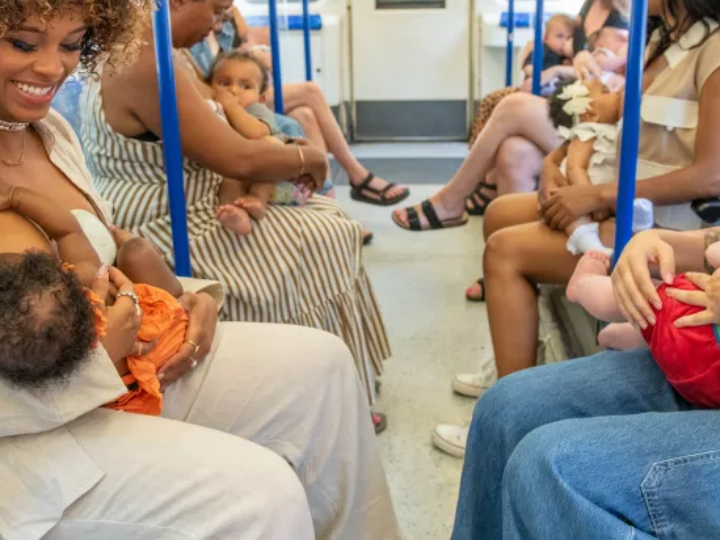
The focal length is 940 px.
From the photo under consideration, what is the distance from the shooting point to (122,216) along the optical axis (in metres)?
2.76

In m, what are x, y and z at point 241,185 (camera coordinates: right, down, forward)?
(-0.36, -0.26, 2.90)

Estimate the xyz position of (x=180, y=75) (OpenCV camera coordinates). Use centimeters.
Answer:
(-50, -55, 265)

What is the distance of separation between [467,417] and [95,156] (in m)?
1.50

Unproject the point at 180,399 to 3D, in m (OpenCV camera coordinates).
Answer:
(-0.35, 0.25, 1.88)

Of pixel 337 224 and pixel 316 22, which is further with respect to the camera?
pixel 316 22

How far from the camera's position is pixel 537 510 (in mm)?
1505

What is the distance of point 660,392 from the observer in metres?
1.79

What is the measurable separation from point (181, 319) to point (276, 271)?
0.90 meters

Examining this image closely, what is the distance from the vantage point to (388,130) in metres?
8.08

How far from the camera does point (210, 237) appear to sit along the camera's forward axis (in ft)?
9.04

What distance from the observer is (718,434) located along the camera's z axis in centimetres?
147

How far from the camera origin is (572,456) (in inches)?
58.8

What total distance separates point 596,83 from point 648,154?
57 centimetres

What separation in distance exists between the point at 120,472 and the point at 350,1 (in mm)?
6766

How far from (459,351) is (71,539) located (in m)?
2.41

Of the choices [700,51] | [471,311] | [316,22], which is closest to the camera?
[700,51]

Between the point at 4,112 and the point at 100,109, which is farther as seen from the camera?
the point at 100,109

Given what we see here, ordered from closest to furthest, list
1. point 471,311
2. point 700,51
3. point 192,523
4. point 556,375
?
point 192,523 → point 556,375 → point 700,51 → point 471,311

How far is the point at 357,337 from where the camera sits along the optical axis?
302cm

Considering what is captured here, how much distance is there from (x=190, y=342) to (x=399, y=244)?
11.1 ft

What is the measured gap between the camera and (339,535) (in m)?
1.97

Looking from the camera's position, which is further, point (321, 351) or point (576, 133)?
point (576, 133)
